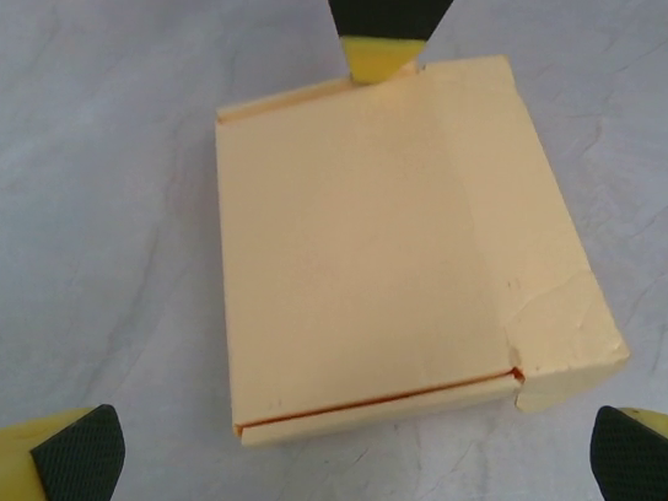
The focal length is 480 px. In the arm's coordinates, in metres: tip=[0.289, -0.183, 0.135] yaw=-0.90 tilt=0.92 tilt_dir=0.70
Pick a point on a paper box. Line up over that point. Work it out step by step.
Paper box: at (371, 251)
Going straight down, the gripper lands at: (366, 465)
Offset right in the picture ≈ 0.004 m
Offset up in the picture ≈ 0.075 m
Picture right, in the arm's axes = (cos(yaw), sin(yaw)) = (cos(-0.90), sin(-0.90)) = (0.622, -0.783)
Picture up, in the arm's axes = (-sin(yaw), cos(yaw)) = (0.783, 0.622)
Move = offset right × picture right + offset up × picture up = 0.004 × (0.622, -0.783) + 0.075 × (0.783, 0.622) = (0.061, 0.044) m
Goal = tip + move = (0.289, -0.183) + (0.061, 0.044) = (0.350, -0.139) m
Length of the move = √(0.061² + 0.044²) = 0.075 m
Lined up already (within 0.02 m)? 0.075 ≥ 0.02, so no
